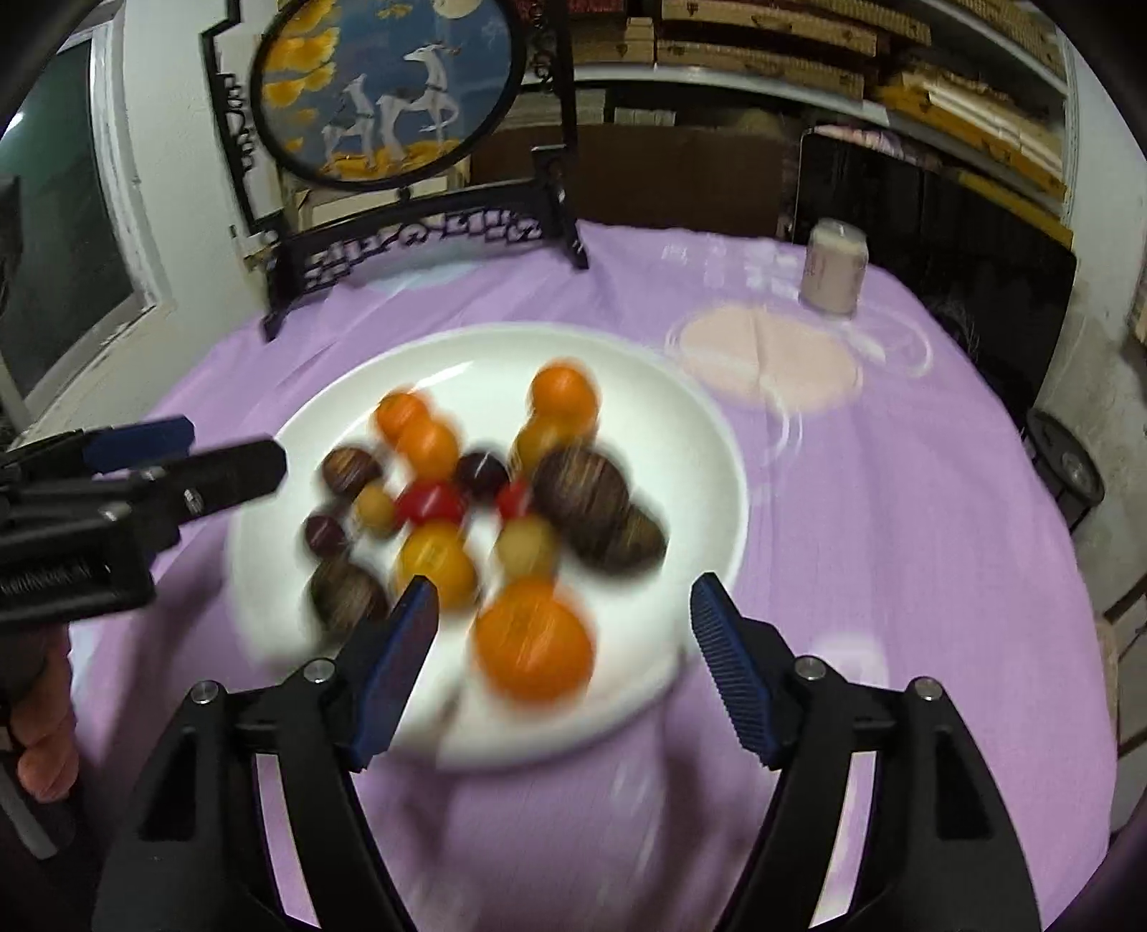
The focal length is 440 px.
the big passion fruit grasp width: 0.04 metres
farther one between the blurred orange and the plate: The plate
